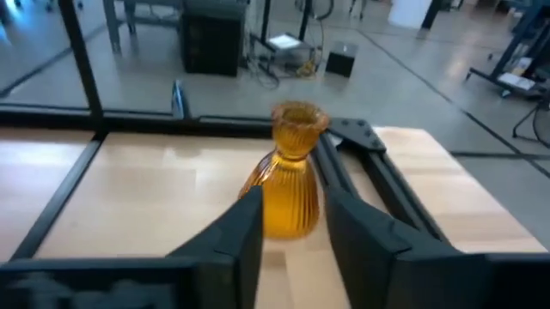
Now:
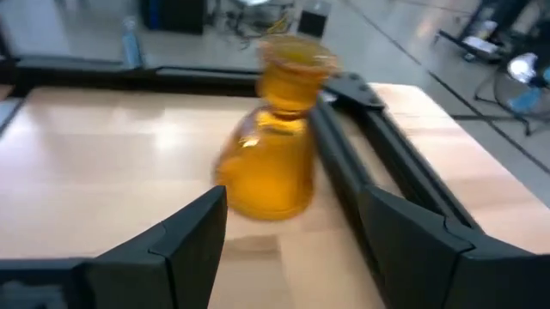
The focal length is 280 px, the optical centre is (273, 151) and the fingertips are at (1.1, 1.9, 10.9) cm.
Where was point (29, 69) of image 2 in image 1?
[108, 119]
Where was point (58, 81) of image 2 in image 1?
[125, 127]
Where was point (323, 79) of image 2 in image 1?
[317, 132]
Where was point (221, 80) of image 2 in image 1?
[248, 126]
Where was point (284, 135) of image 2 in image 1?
[291, 172]
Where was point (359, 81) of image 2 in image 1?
[365, 127]
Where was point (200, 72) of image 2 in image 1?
[232, 120]
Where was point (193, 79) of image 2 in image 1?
[226, 125]
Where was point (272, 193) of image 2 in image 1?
[283, 218]
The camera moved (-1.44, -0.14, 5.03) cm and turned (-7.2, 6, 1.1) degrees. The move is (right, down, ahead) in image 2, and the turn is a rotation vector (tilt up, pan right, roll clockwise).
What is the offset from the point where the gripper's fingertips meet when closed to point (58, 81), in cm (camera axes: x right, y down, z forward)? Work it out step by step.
Match in image 1: (125, 127)
Lens distortion: small, but the parallax is too slight for a reliable depth
Estimated depth ≈ 21.2 cm
Right of the camera ≈ -16.6 cm
Down from the camera ≈ -5.4 cm
From the fingertips = (right, down, depth) - fingertips = (-16.6, -5.4, 21.2) - (1.1, 1.9, 10.9) = (-17.7, -7.3, 10.3) cm
If I closed now, would that point be between the fingertips? no
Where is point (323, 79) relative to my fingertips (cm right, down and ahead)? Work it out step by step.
Match in image 1: (317, 132)
Lens distortion: small
Corrected for the turn = (317, 132) rotated by (7.2, -6, -1.1) degrees = (287, 96)
Disparity in x = 287 - 323 = -36 px
Pixels from centre = 287 - 273 = 14 px
Depth = (focal length * move right - pixels from centre * move ahead) / disparity = (280 * (-1.44) - 14 * 5.03) / (-36) = (-403.2 - 70.42) / (-36) = -473.62 / (-36) = 13.2 cm
Right of the camera = (x - centre x) * depth / focal length = (323 - 273) * 13.2 / 280 = 2.4 cm
Down from the camera = (y - centre y) * depth / focal length = (79 - 151) * 13.2 / 280 = -3.4 cm
From the fingertips = (right, down, depth) - fingertips = (2.4, -3.4, 13.2) - (1.1, 1.9, 10.9) = (1.3, -5.3, 2.3) cm
If I closed now, would that point be between the fingertips? no
